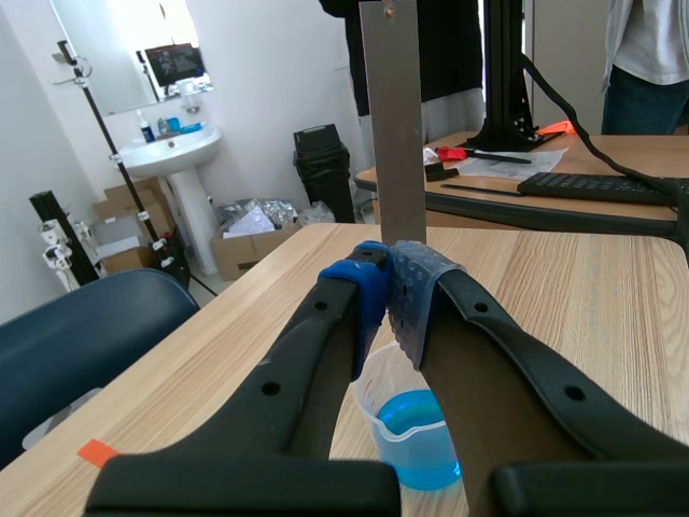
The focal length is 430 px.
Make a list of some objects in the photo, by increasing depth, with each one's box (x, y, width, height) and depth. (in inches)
- clear plastic beaker: [353, 343, 108, 148], 11.2 in
- orange tape piece: [78, 439, 41, 30], 16.3 in
- dark blue chair: [0, 269, 199, 201], 22.5 in
- black keyboard: [518, 173, 171, 33], 25.0 in
- black monitor stand: [467, 0, 92, 152], 39.3 in
- orange tape piece: [537, 121, 39, 15], 41.5 in
- cardboard box: [103, 248, 53, 27], 79.8 in
- black tripod stand: [58, 40, 131, 244], 80.2 in
- white pedestal sink: [119, 123, 103, 153], 85.9 in
- cardboard box: [211, 225, 89, 56], 86.4 in
- cardboard box: [93, 193, 81, 46], 89.2 in
- cardboard box: [104, 178, 70, 49], 92.2 in
- wall mirror: [52, 0, 160, 115], 94.7 in
- black trash can: [294, 125, 61, 98], 96.8 in

